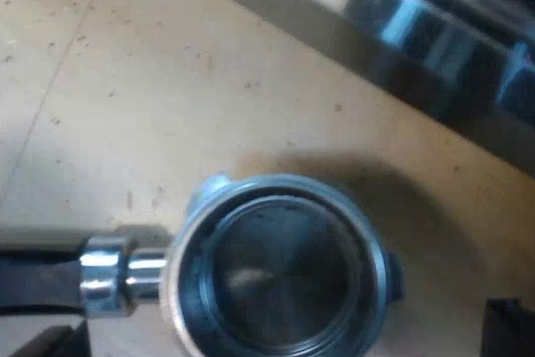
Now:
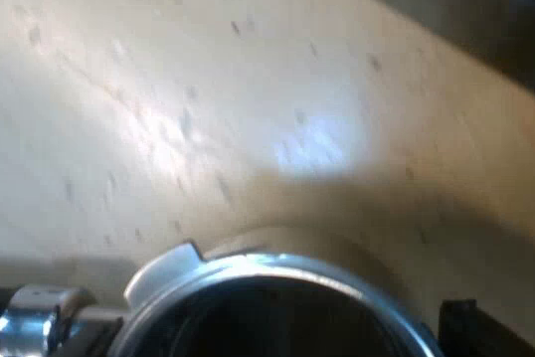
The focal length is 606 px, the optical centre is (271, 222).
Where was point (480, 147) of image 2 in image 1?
[405, 159]
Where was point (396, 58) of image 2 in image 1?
[348, 104]
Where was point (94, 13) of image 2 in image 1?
[151, 79]
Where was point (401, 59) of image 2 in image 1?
[351, 104]
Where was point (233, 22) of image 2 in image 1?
[243, 83]
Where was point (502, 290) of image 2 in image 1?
[426, 255]
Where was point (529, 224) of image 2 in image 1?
[439, 208]
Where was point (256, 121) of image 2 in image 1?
[258, 147]
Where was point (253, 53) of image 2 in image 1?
[256, 102]
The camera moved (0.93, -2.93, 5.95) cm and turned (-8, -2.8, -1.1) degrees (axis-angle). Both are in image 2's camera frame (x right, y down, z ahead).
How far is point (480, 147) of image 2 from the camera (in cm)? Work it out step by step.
Match in image 1: (405, 159)
Lens distortion: small
Without the rotation = (405, 159) rotated by (8, 2.8, 1.1) degrees = (442, 73)
Disparity in y = 73 - 147 = -74 px
Pixels from centre = 73 - 222 = -149 px
Depth = (focal length · move down - pixels from centre · move ahead) / disparity = (606 · (-2.93) - (-149) · 5.95) / (-74) = (-1775.58 - (-886.55)) / (-74) = -889.03 / (-74) = 12.0 cm
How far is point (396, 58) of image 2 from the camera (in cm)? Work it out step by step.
Match in image 1: (348, 104)
Lens distortion: small
Without the rotation = (348, 104) rotated by (8, 2.8, 1.1) degrees = (385, 14)
Disparity in y = 14 - 58 = -44 px
Pixels from centre = 14 - 222 = -208 px
Depth = (focal length · move down - pixels from centre · move ahead) / disparity = (606 · (-2.93) - (-208) · 5.95) / (-44) = (-1775.58 - (-1237.6)) / (-44) = -537.98 / (-44) = 12.2 cm
